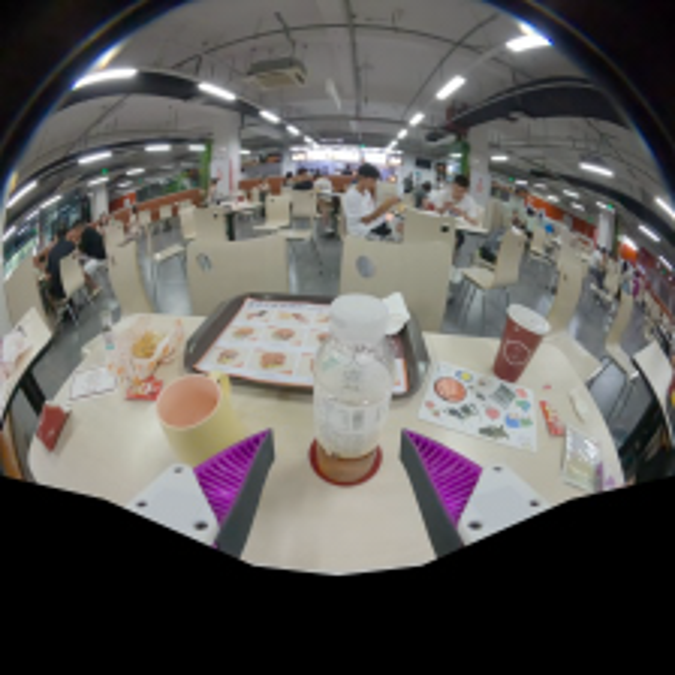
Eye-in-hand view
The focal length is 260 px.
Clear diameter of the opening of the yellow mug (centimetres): 7.9
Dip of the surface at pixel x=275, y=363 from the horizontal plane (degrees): 1
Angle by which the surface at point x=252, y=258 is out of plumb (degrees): 13
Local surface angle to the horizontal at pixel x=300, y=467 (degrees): 0
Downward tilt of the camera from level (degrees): 35
